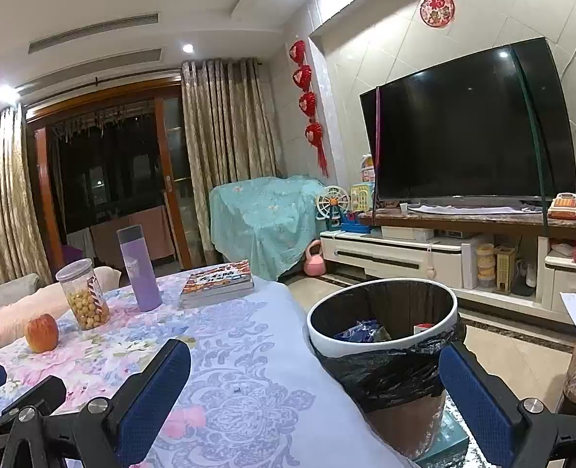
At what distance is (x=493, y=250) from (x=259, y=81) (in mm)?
2921

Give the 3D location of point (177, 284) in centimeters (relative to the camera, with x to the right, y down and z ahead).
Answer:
(-32.0, 13.9, 81.2)

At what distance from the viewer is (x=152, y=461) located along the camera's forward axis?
196mm

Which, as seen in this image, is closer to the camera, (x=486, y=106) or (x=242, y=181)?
(x=486, y=106)

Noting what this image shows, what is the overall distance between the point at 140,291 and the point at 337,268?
1725 millimetres

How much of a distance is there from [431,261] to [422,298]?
103.9 cm

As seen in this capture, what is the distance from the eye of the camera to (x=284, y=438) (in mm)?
218

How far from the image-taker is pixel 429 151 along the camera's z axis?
1.410 metres

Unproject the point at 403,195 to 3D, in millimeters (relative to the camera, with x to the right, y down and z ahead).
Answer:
(668, -234, 1636)

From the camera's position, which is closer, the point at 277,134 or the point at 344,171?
the point at 344,171

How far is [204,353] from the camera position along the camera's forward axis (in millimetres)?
397

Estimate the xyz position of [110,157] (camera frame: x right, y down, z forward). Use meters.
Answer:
(-2.285, -1.004, 3.251)

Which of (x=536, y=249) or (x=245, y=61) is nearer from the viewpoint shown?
(x=536, y=249)

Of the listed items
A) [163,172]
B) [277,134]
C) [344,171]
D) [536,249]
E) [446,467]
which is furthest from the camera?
[277,134]

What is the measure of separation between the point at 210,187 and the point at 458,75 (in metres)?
2.374

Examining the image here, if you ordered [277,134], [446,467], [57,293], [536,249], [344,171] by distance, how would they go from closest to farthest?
[446,467] < [536,249] < [57,293] < [344,171] < [277,134]

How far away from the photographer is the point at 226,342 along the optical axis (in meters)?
0.423

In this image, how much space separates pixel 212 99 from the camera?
2790 millimetres

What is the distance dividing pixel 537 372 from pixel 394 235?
1.078 meters

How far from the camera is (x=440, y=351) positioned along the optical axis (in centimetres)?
26.5

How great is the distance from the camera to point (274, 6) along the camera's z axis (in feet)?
6.967

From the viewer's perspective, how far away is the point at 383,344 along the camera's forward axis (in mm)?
286

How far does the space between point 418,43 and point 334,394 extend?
6.367 feet
